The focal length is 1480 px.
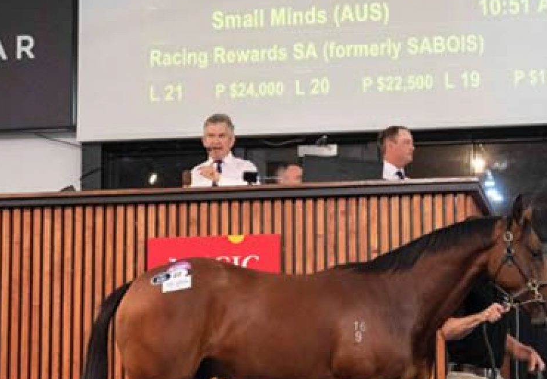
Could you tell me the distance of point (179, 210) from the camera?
8503 mm

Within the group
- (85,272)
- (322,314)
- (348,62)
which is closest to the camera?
(322,314)

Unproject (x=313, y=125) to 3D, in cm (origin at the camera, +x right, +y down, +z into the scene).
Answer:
(31, -49, 1144)

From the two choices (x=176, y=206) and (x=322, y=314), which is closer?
(x=322, y=314)

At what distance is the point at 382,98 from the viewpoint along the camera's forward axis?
1137cm

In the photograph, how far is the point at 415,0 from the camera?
37.5 feet

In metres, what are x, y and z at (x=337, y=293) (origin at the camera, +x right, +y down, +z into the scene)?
(0.31, 0.50, 7.15)

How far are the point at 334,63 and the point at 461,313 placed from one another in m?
4.38

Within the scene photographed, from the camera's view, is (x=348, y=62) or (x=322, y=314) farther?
(x=348, y=62)

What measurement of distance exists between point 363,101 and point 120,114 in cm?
194

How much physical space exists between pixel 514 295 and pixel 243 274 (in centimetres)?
134

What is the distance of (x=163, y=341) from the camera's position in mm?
7142

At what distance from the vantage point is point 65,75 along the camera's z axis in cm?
1211

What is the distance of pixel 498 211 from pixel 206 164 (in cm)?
293

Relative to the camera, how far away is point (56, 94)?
39.7 ft

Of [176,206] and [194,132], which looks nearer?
[176,206]

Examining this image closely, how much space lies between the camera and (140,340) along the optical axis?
7173mm

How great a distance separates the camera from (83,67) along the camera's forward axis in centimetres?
1194

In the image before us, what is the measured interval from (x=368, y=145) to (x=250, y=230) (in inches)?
129

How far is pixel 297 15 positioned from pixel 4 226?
12.3ft

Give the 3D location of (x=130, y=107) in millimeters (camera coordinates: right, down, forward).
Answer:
(-1123, -647, 11774)

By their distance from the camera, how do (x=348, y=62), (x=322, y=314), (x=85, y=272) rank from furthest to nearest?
(x=348, y=62)
(x=85, y=272)
(x=322, y=314)

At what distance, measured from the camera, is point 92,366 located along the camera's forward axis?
24.0 feet
